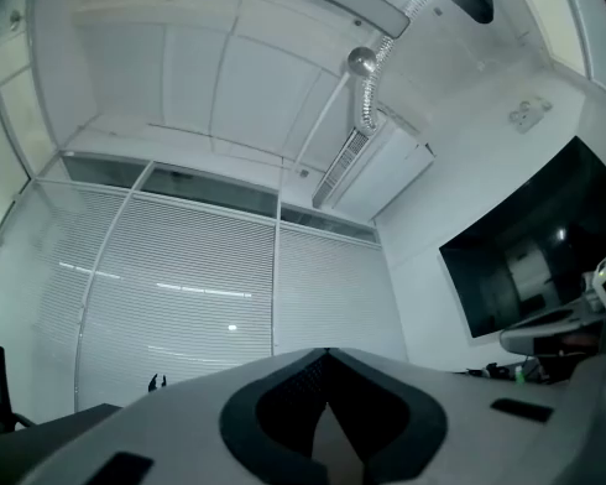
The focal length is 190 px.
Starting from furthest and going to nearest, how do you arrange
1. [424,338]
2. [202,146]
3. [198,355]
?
[202,146], [424,338], [198,355]

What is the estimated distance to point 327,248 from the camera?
1808 millimetres

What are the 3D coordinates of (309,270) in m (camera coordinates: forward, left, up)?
(1.598, -0.057, -0.241)

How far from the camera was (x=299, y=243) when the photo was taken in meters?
1.709

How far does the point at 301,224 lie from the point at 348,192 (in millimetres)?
606

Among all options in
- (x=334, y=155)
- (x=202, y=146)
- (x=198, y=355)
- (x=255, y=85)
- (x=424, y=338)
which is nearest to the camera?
(x=198, y=355)

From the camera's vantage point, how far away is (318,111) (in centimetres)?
181.4

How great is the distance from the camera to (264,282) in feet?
4.589

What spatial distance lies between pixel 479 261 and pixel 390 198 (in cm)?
118.9

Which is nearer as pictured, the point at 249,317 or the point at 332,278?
the point at 249,317

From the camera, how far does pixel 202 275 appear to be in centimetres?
123.8

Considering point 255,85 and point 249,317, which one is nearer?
point 249,317

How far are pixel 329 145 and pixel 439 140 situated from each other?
49.64 inches

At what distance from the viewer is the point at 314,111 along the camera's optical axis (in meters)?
1.817

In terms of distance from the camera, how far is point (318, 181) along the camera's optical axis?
2.317 meters

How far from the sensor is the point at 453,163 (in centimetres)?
137.5

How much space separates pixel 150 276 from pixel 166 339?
1.413 ft

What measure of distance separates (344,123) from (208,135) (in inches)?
62.29

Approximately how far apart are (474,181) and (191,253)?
91.52 inches

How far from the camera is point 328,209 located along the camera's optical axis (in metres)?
2.102

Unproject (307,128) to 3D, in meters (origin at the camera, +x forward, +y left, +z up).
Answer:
(1.990, -0.027, 1.324)

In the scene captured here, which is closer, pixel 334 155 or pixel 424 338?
pixel 424 338

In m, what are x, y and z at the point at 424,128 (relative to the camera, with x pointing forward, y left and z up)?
(1.757, -1.398, 1.391)
